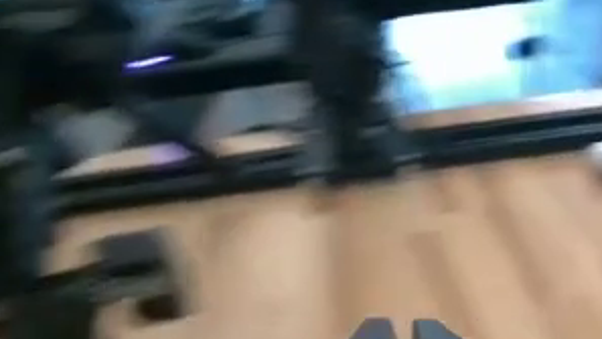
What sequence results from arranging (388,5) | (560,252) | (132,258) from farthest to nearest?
1. (388,5)
2. (560,252)
3. (132,258)

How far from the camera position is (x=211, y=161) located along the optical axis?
0.73 m

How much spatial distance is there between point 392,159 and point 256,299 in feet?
0.80

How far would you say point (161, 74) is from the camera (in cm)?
102.1

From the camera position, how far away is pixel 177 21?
1.10m

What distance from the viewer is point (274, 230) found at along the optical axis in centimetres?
64.4

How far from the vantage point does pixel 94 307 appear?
0.28 meters

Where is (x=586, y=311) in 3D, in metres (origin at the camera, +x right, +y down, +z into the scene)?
(0.210, 0.104, 0.462)

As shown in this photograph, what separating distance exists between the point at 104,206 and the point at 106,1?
1.290ft

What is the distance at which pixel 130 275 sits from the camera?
27.6 cm

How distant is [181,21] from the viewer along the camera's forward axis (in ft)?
3.62

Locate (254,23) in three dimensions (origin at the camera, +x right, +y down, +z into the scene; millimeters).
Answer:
(-71, -228, 1075)

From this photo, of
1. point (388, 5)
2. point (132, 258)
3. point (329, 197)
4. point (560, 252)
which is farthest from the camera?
point (388, 5)

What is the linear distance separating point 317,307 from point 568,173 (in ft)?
1.05

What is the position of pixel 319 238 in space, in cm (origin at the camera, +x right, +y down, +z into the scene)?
(1.8, 6.5, 61.5)

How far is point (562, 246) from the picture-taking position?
21.44 inches

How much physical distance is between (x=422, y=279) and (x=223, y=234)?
0.21 metres

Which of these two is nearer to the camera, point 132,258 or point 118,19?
point 132,258

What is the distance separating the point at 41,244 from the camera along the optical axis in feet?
1.01

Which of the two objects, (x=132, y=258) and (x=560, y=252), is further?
(x=560, y=252)

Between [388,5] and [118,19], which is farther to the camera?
[388,5]

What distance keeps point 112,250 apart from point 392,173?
18.47 inches

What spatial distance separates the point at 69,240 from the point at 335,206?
27.3 cm
